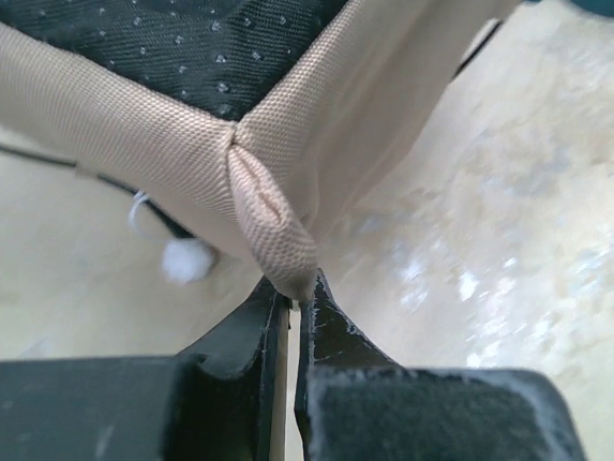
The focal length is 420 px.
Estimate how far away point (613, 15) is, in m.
0.54
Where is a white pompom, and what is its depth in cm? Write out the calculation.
Position in the image: (184, 259)
Opposite edges: (164, 249), (209, 272)
Apparent size = √((209 − 164)² + (272 − 249)²) = 51 px
True size ≈ 4.8 cm
Depth = focal length × true size / apparent size = 420 × 4.8 / 51 = 39.5 cm
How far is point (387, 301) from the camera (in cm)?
36.1
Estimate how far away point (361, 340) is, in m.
0.09
